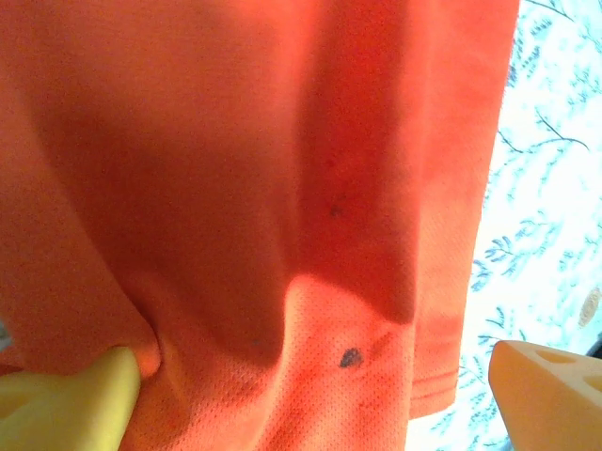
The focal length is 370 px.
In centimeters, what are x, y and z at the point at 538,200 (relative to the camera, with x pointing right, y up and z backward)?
(12.8, 1.4, -19.9)

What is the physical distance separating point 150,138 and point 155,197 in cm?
1.5

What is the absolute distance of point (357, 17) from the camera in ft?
0.365

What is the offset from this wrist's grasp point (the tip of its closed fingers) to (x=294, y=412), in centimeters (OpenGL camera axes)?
(-0.5, -2.7, -2.6)

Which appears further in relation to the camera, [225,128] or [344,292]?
[344,292]

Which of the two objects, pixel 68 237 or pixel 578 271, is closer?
pixel 68 237

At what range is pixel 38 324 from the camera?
7.9cm

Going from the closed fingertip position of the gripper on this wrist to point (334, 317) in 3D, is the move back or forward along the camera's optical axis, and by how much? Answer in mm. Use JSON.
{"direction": "forward", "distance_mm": 30}

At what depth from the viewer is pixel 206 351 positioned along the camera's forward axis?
0.100 metres

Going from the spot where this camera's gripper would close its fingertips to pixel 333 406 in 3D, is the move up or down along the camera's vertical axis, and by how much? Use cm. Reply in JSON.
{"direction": "down", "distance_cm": 2.5}

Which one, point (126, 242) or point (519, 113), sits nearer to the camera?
point (126, 242)

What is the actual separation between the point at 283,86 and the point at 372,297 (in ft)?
0.245

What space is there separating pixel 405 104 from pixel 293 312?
7.8 cm

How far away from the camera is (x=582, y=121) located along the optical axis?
0.207 meters

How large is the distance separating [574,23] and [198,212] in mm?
202

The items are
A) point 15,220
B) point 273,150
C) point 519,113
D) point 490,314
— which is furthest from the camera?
point 490,314

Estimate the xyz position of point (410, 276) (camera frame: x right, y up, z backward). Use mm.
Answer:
(37, -18, -128)

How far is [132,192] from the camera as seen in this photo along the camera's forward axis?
0.306 feet

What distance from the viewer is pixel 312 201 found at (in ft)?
0.393

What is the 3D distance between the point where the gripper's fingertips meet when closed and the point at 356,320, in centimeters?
3.6

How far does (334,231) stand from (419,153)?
0.042m

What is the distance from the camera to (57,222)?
8.3 centimetres

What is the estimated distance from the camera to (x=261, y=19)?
0.096 meters

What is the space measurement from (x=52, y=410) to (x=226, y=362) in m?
0.043

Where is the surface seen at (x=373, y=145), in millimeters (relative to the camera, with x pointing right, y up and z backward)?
(23, 27, -120)

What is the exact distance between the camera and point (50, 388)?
70mm

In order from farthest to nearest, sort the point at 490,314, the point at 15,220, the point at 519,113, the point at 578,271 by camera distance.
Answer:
the point at 578,271
the point at 490,314
the point at 519,113
the point at 15,220
